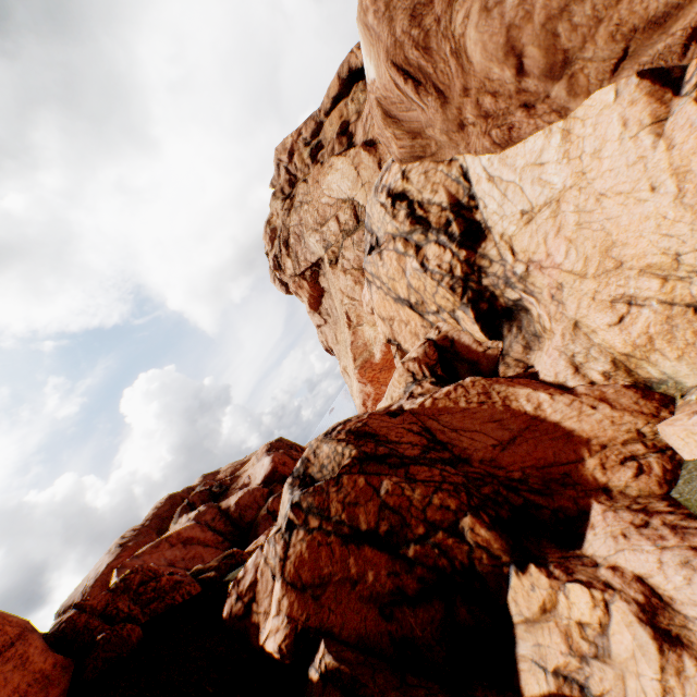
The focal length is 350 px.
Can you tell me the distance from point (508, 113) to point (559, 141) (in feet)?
5.42

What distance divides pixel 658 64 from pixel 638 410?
739 centimetres

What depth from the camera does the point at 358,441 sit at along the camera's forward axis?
923 centimetres

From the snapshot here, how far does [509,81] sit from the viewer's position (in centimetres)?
937

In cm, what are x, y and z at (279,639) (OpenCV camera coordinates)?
(-136, 573, 686)

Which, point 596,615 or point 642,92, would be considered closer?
point 596,615

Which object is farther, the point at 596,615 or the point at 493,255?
the point at 493,255

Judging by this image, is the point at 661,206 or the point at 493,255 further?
the point at 493,255

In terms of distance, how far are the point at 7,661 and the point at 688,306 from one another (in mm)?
15570

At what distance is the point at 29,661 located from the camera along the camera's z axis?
24.4ft

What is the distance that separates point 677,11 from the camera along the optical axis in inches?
265

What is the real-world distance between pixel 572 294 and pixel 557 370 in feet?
6.77

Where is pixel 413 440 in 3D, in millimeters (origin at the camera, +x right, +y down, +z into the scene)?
(1730, 2457, 9305)

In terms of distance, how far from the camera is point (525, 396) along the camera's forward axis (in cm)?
916

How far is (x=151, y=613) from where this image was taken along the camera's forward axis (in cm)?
920

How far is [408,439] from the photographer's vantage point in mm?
9305

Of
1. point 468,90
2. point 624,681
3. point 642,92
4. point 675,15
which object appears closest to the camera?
point 624,681

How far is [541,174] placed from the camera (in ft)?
33.4

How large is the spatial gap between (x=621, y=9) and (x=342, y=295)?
71.8ft

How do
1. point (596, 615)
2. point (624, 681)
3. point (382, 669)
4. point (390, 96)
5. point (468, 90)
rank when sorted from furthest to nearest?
point (390, 96), point (468, 90), point (382, 669), point (596, 615), point (624, 681)

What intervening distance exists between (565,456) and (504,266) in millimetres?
6467

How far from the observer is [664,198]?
7062 mm

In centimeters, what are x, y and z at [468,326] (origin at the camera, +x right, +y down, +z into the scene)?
(438, -81, 1269)
